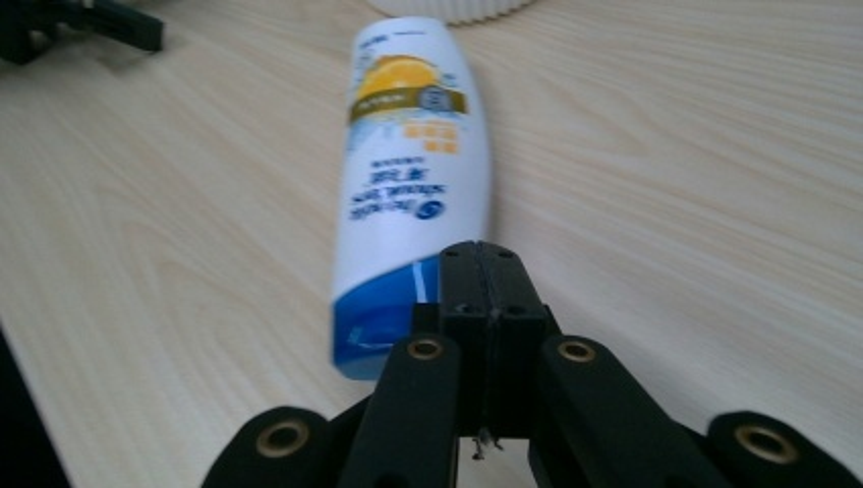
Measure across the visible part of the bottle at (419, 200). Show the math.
Real span ≈ 5.4 cm
Edges: (340, 194), (486, 206)
Span in the image = √((486 − 340)² + (206 − 194)²) = 146 px
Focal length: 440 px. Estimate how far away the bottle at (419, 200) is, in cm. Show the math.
Distance from the camera = focal length × real span ÷ span in the image = 440 × 5.4 ÷ 146 = 16.3 cm
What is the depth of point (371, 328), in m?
0.115
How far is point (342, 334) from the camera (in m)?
0.132
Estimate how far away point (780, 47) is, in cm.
20.0
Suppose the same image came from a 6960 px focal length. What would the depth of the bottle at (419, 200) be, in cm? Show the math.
Distance from the camera = focal length × real span ÷ span in the image = 6960 × 5.4 ÷ 146 = 257.4 cm
